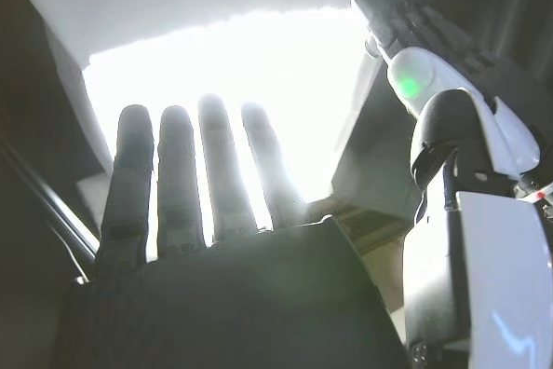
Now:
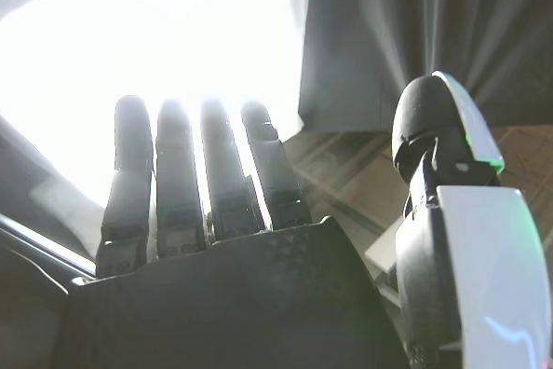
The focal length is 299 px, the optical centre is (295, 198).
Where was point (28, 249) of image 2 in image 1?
[63, 228]
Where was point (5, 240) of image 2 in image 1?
[47, 214]
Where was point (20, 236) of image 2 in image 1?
[61, 214]
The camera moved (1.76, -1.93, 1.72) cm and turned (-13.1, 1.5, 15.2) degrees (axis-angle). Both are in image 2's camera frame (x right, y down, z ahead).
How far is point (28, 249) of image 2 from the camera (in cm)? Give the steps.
In image 1: (63, 228)
Lens distortion: too large to triangulate
Depth ≈ 23.0 cm
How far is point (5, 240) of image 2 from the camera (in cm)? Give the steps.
In image 1: (47, 214)
Lens distortion: too large to triangulate
Depth ≈ 22.5 cm
